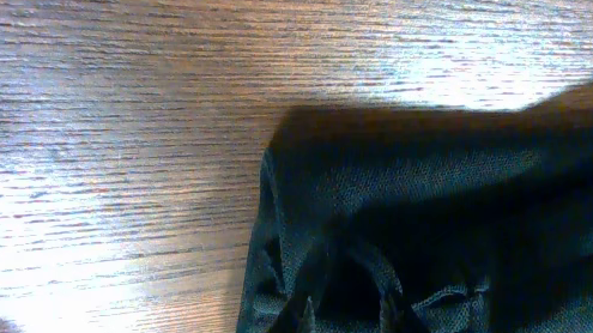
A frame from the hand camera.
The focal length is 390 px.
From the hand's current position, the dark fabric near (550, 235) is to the right.
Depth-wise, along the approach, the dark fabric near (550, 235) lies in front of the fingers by 0.041 metres.
